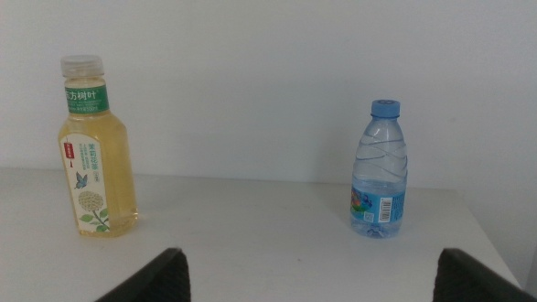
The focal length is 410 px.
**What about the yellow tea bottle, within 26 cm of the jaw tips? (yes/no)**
No

